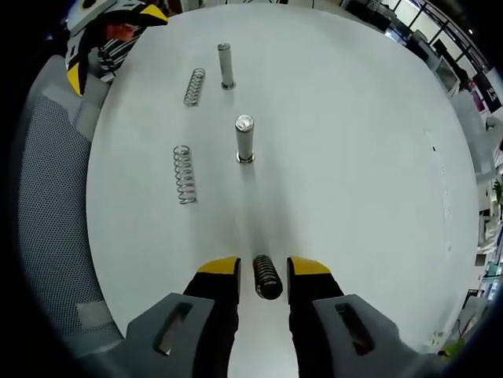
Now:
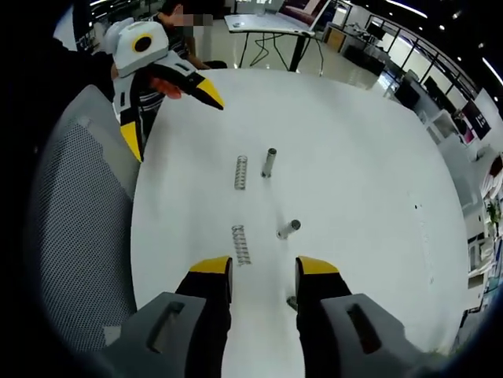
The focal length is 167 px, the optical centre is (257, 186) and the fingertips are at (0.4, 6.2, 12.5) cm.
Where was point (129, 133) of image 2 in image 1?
[73, 75]
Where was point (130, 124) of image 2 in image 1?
[75, 66]
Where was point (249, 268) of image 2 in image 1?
[195, 207]
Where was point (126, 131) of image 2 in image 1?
[71, 75]
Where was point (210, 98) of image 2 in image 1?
[154, 18]
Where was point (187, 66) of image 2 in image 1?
[134, 3]
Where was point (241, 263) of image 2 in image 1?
[183, 201]
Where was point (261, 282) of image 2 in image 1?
[212, 222]
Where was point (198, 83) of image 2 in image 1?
[142, 9]
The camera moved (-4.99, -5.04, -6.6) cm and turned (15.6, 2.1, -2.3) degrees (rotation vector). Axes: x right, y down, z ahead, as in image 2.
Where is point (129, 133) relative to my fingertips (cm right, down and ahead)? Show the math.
Match in image 1: (73, 75)
Lens distortion: too large to triangulate
Depth by eye: about 13.6 cm
Right of the camera: about -14.2 cm
Down from the camera: about -5.8 cm
Offset = (right, down, depth) - fingertips = (-14.2, -5.8, 13.6) - (0.4, 6.2, 12.5) = (-14.6, -12.0, 1.1) cm
Would the fingertips close on that exact spot? no
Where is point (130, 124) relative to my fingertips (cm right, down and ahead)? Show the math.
Match in image 1: (75, 66)
Lens distortion: too large to triangulate
Depth by eye: about 13.7 cm
Right of the camera: about -14.3 cm
Down from the camera: about -6.9 cm
Offset = (right, down, depth) - fingertips = (-14.3, -6.9, 13.7) - (0.4, 6.2, 12.5) = (-14.7, -13.1, 1.2) cm
Would the fingertips close on that exact spot? no
